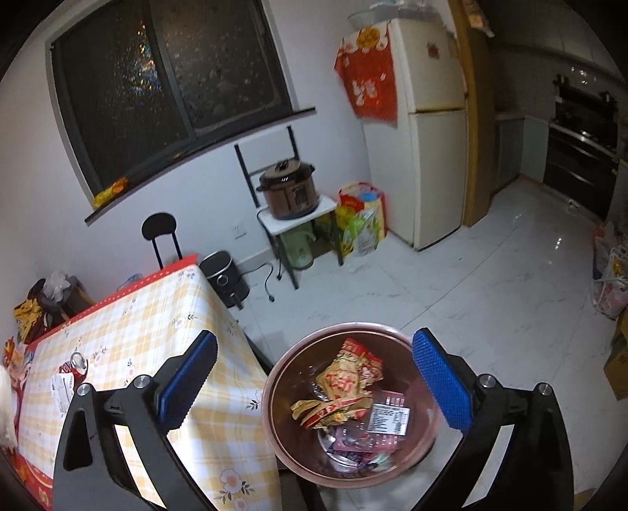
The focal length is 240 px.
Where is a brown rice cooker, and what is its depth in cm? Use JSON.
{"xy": [286, 185], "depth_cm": 108.8}
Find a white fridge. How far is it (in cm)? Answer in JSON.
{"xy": [417, 157], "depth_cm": 104.9}
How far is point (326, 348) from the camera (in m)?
0.38
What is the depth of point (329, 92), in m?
1.26
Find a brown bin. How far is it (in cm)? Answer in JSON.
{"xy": [297, 447], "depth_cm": 28.1}
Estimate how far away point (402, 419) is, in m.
0.32
